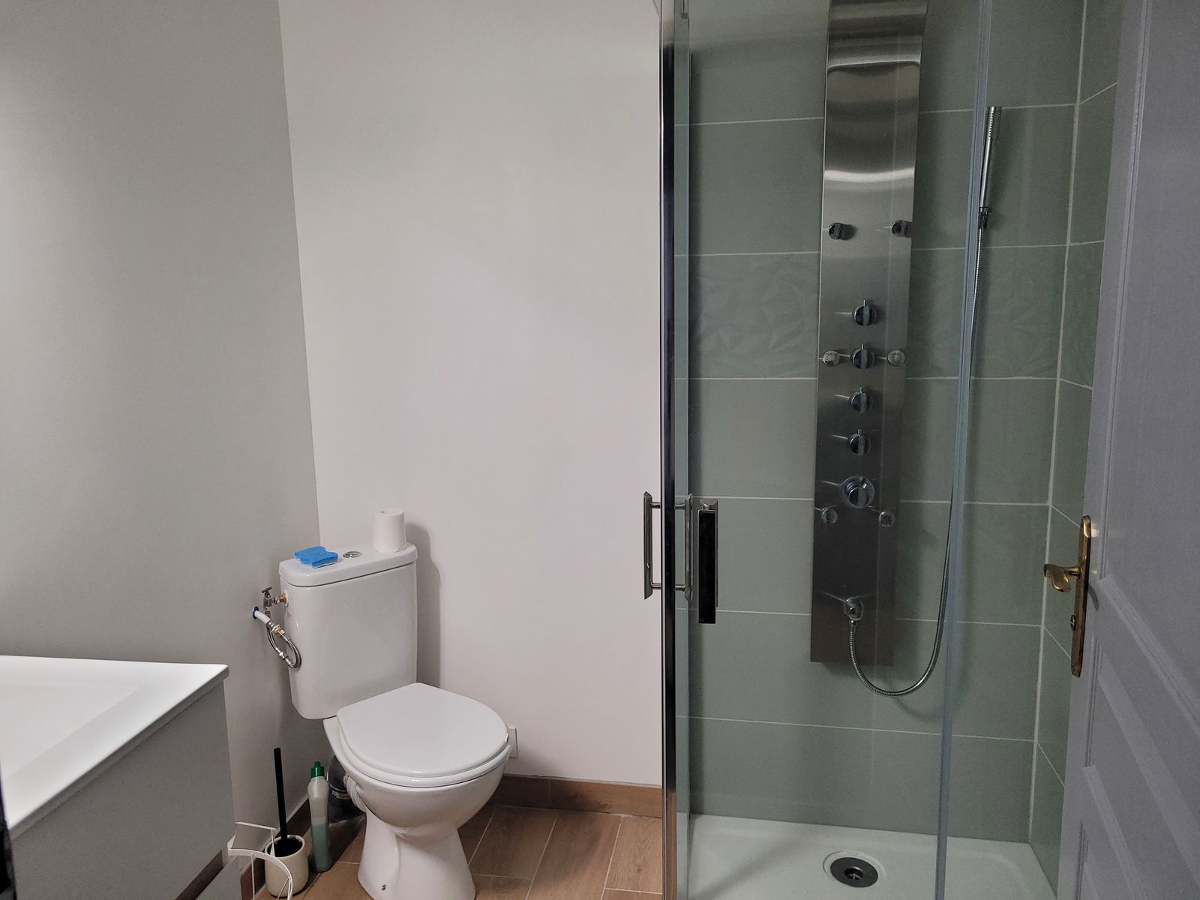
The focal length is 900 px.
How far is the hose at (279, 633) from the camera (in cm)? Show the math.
Edge pixels: (254, 607), (300, 667)
True span parallel to the image plane ≈ 18.0 cm
Apparent span = √((300 - 254)² + (667 - 607)²) = 76 px
Distance = focal length × true span / apparent span = 900 × 18.0 / 76 = 213.2 cm
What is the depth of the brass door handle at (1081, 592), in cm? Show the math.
Edge pixels: (1084, 515), (1073, 676)
True span parallel to the image plane ≈ 20.9 cm
Apparent span = √((1084 - 1073)² + (676 - 515)²) = 161 px
Distance = focal length × true span / apparent span = 900 × 20.9 / 161 = 116.8 cm
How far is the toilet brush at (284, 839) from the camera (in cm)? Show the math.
Edge pixels: (279, 747), (279, 856)
True span parallel to the image plane ≈ 26.1 cm
Apparent span = 856 - 747 = 109 px
Distance = focal length × true span / apparent span = 900 × 26.1 / 109 = 215.5 cm
